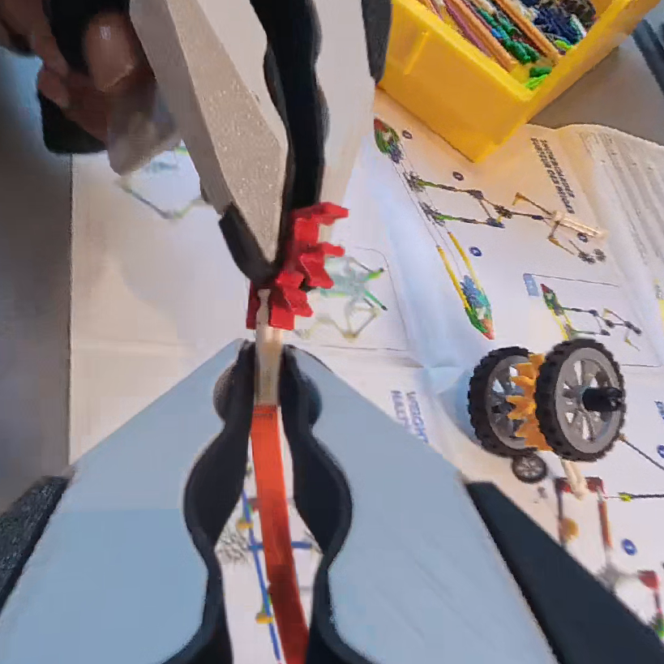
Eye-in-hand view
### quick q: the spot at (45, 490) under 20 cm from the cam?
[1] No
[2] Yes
[2]

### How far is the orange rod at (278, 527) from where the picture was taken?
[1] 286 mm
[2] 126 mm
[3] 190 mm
[2]

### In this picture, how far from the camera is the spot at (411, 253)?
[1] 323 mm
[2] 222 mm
[1]

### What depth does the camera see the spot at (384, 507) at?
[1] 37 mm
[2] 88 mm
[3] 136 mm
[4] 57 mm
[2]

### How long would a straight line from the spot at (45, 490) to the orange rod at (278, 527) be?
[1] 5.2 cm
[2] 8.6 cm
[1]

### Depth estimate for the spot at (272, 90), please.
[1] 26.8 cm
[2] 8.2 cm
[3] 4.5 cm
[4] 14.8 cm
[4]

